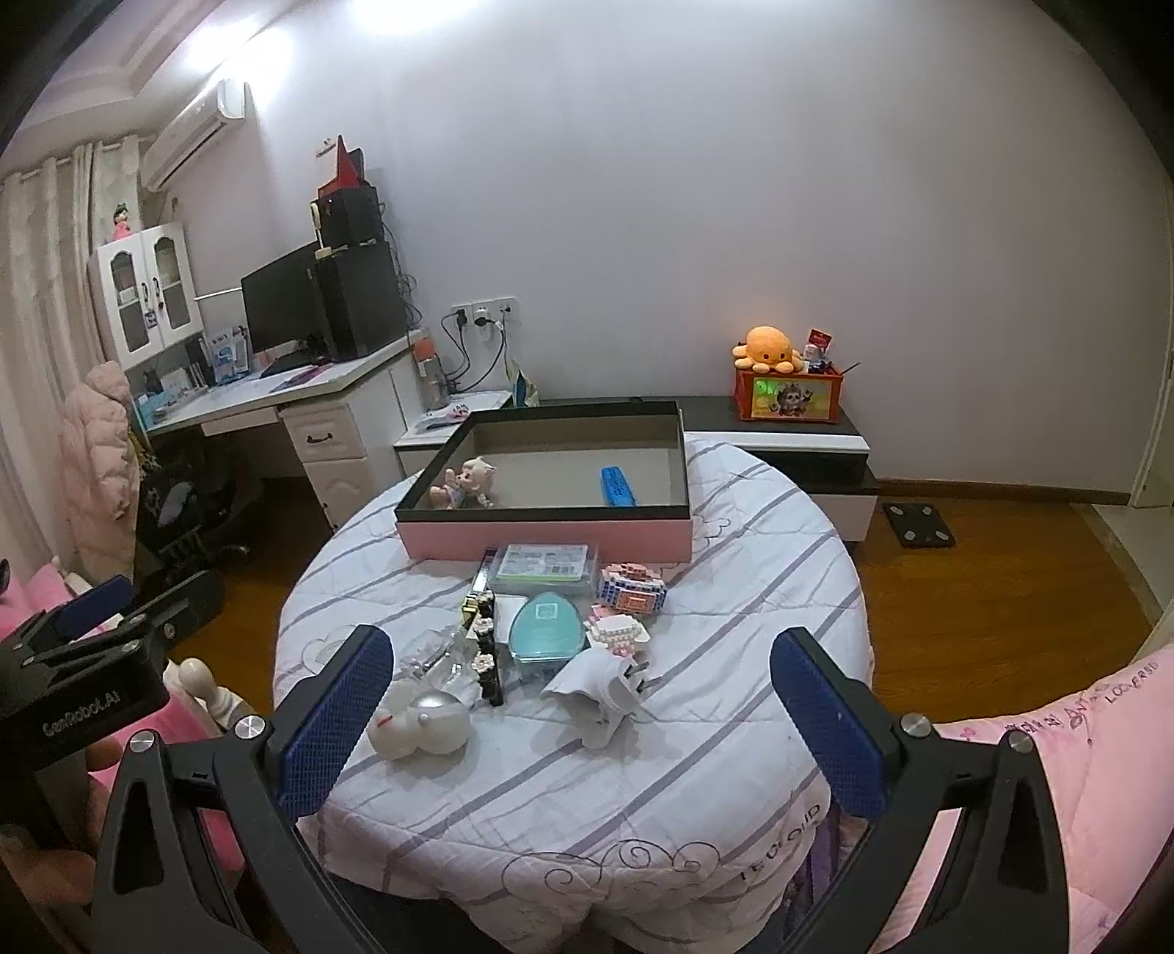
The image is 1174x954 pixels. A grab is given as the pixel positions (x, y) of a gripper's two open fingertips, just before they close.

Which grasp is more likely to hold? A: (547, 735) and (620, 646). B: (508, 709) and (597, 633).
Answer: A

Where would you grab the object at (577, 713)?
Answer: [[525, 710], [665, 687]]

